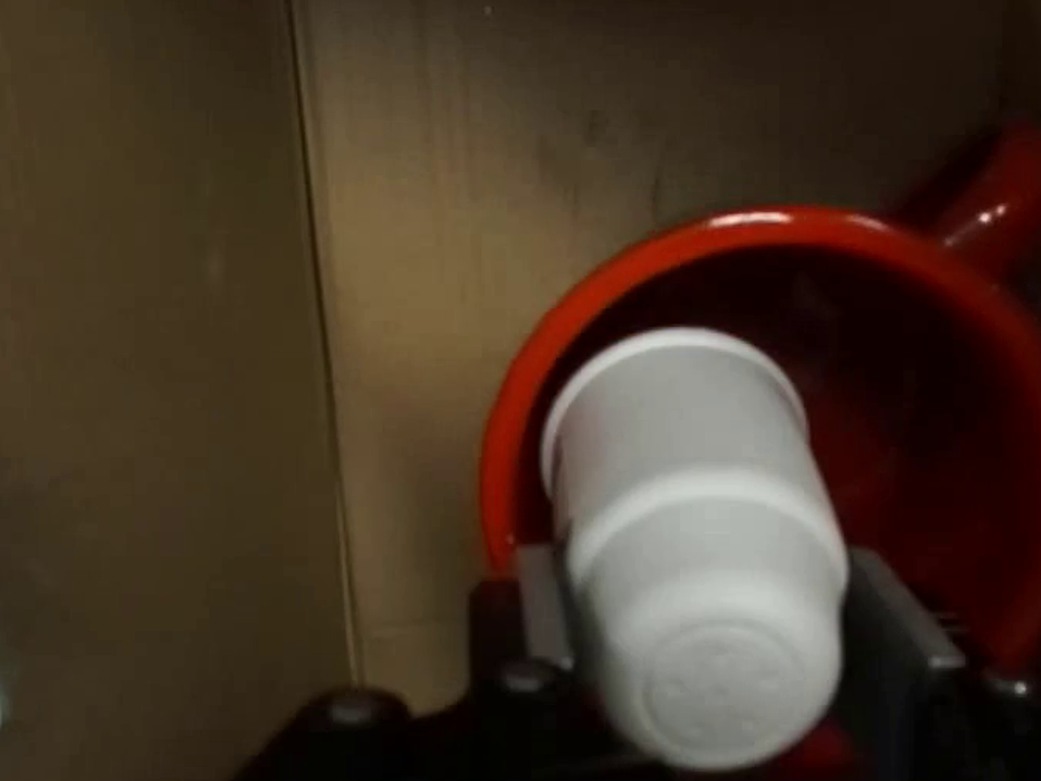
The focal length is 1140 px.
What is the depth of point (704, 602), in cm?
13.7
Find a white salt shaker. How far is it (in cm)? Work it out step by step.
Pixel: (707, 541)
Opposite edges: (565, 574), (838, 523)
Size in the image = √((838 - 565)² + (574 - 523)²) = 278 px
Actual size ≈ 3.6 cm
Depth = focal length · actual size / size in the image = 1140 · 3.6 / 278 = 14.8 cm
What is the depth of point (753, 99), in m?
0.229
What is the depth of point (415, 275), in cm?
25.1
